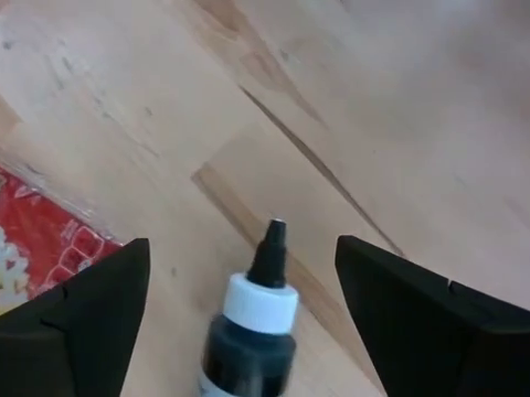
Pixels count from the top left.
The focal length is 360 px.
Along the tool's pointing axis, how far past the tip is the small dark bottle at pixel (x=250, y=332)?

Roughly 6 mm.

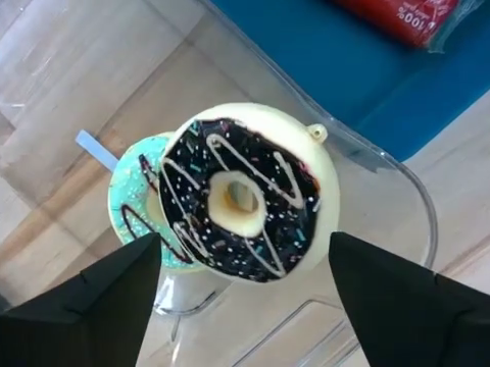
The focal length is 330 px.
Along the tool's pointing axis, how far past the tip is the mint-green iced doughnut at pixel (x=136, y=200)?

Roughly 72 mm.

